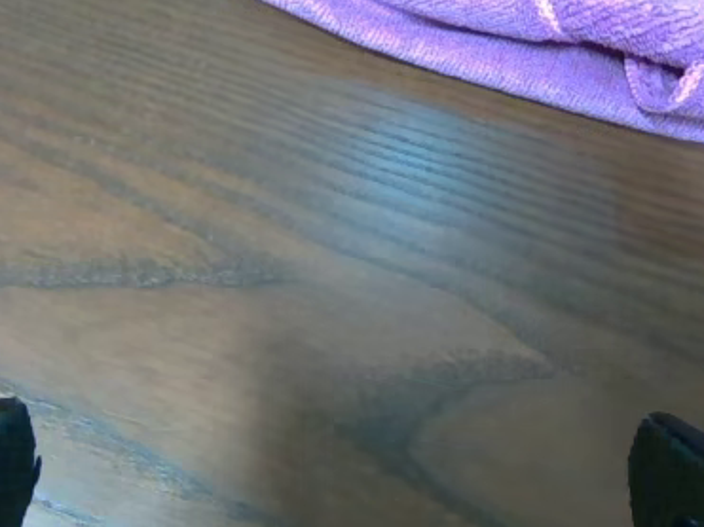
Question: I want to know the distance between the gripper fingertips and the purple microfibre cloth at (x=634, y=8).
Answer: 0.170 m

